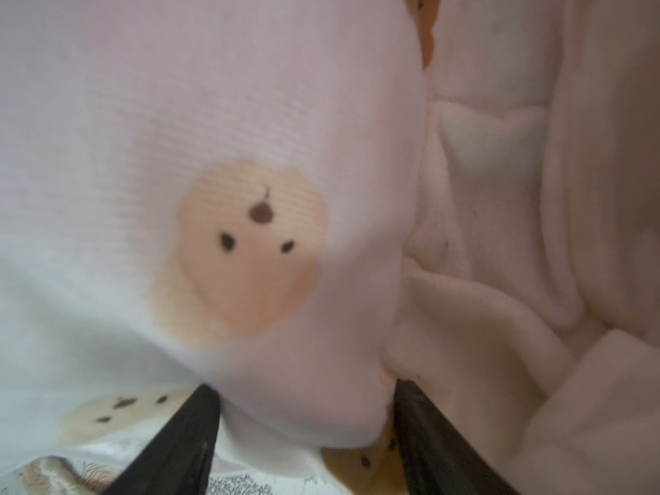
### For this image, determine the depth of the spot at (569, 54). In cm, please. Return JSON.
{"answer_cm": 8.7}

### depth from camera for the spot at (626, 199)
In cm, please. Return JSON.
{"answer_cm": 9.0}

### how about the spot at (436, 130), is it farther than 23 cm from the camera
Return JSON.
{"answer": false}

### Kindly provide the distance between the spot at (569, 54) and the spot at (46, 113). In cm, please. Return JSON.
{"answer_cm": 12.9}

